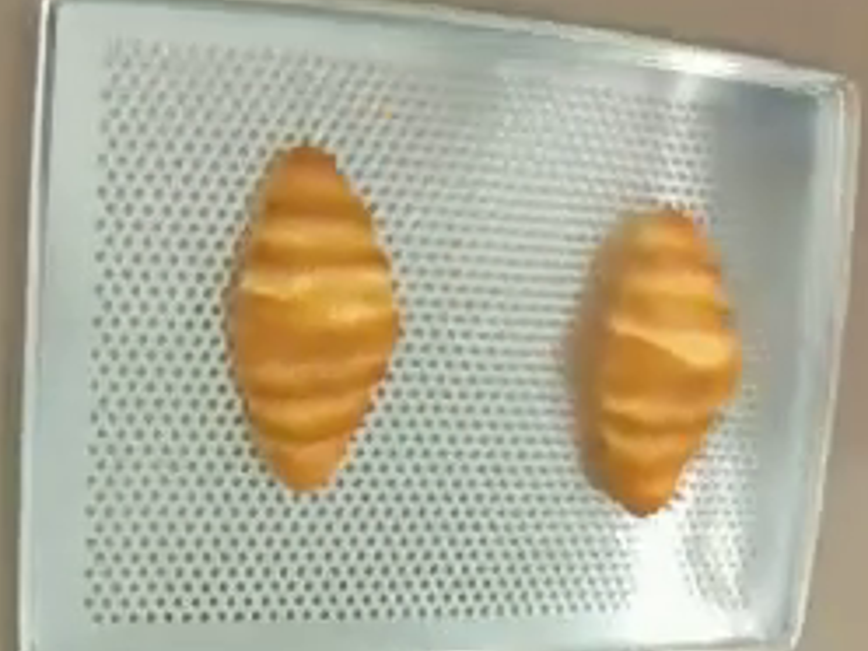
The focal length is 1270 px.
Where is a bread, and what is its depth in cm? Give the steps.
Position in the image: (316, 323)
Endpoints: (315, 148), (315, 488)
Size in pixels = 488 - 148 = 340 px
Actual size ≈ 14.5 cm
Distance from the camera = focal length · actual size / size in pixels = 1270 · 14.5 / 340 = 54.2 cm
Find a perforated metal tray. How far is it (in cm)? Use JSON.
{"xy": [502, 141], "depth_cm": 56.2}
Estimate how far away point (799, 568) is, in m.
0.64
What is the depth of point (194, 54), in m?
0.52
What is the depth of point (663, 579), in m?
0.63
